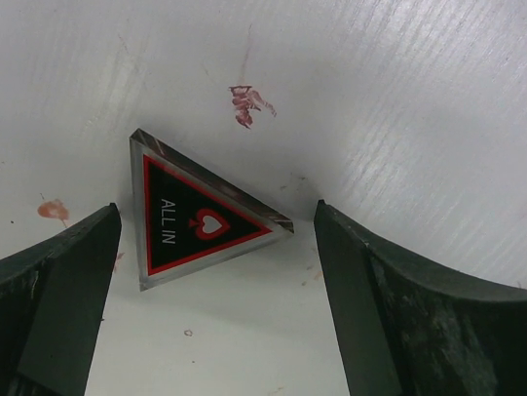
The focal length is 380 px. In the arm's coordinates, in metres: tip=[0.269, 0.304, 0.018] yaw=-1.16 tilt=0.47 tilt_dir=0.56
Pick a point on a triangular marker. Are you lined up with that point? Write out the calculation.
Triangular marker: pixel (196, 220)
Going straight down, the gripper lands at: (217, 214)
Gap right in the picture ≈ -0.008 m
Gap up in the picture ≈ -0.001 m
Picture right, in the arm's axes = (cos(yaw), sin(yaw)) = (cos(-1.16), sin(-1.16)) = (0.399, -0.917)
Picture up, in the arm's axes = (-sin(yaw), cos(yaw)) = (0.917, 0.399)
Move = gap right × picture right + gap up × picture up = -0.008 × (0.399, -0.917) + (-0.001) × (0.917, 0.399) = (-0.004, 0.007) m
New position = tip + move = (0.269, 0.304) + (-0.004, 0.007) = (0.265, 0.311) m
Distance to move = √((-0.004)² + 0.007²) = 0.008 m
Lined up (within 0.02 m)? 0.008 < 0.02, so yes
